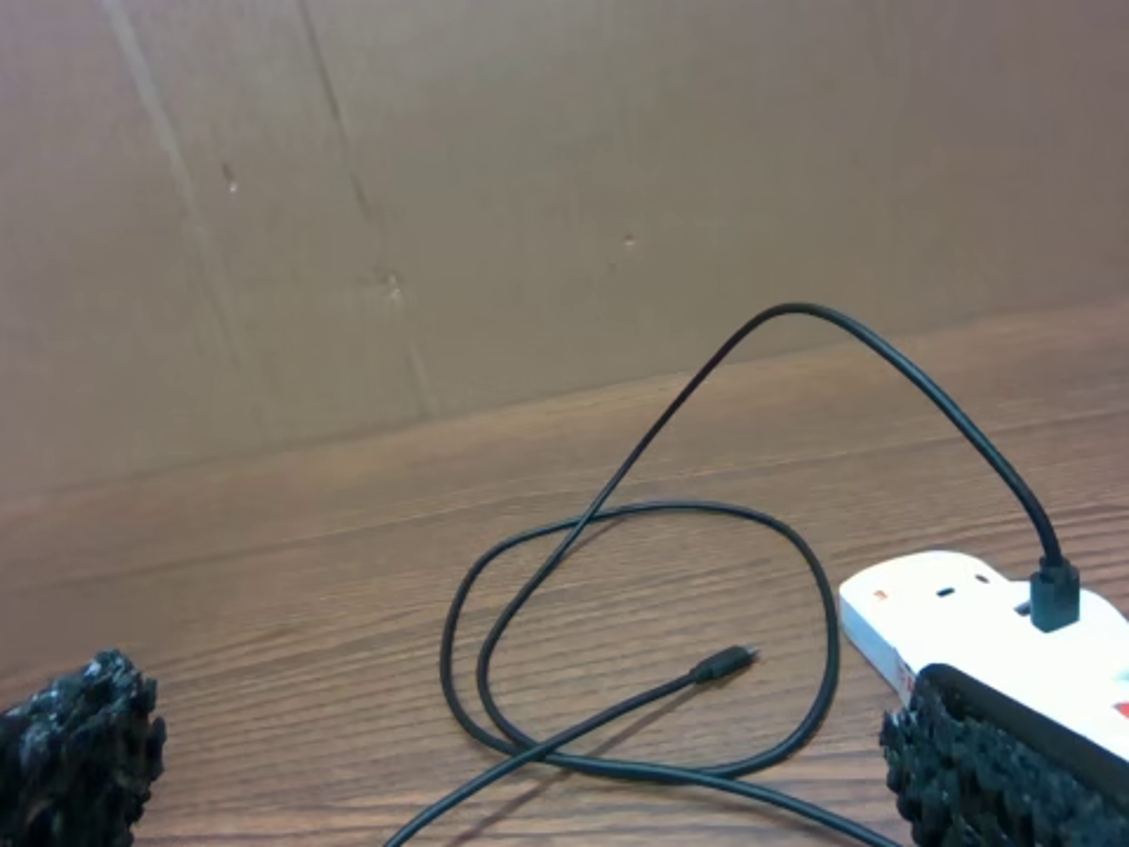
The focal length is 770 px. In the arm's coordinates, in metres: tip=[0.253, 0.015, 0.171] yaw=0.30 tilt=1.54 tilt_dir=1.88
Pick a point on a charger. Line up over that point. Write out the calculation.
Charger: at (1057, 596)
Going straight down, the gripper lands: below the image
Error right in the image ≈ 0.138 m
Error up in the image ≈ 0.118 m
Image right, in the arm's axes = (cos(yaw), sin(yaw)) = (cos(0.30), sin(0.30)) = (0.955, 0.296)
Image up, in the arm's axes = (-sin(yaw), cos(yaw)) = (-0.296, 0.955)
Move = error right × image right + error up × image up = 0.138 × (0.955, 0.296) + 0.118 × (-0.296, 0.955) = (0.097, 0.154) m
New position = tip + move = (0.253, 0.015) + (0.097, 0.154) = (0.350, 0.169) m
Distance to move = √(0.097² + 0.154²) = 0.182 m
Already lined up (within 0.02 m)? 0.182 ≥ 0.02, so no
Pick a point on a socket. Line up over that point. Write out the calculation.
Socket: at (1017, 624)
Going straight down, the gripper lands: below the image
Error right in the image ≈ 0.131 m
Error up in the image ≈ 0.125 m
Image right, in the arm's axes = (cos(yaw), sin(yaw)) = (cos(0.30), sin(0.30)) = (0.955, 0.296)
Image up, in the arm's axes = (-sin(yaw), cos(yaw)) = (-0.296, 0.955)
Move = error right × image right + error up × image up = 0.131 × (0.955, 0.296) + 0.125 × (-0.296, 0.955) = (0.088, 0.158) m
New position = tip + move = (0.253, 0.015) + (0.088, 0.158) = (0.341, 0.173) m
Distance to move = √(0.088² + 0.158²) = 0.181 m
Already lined up (within 0.02 m)? 0.181 ≥ 0.02, so no
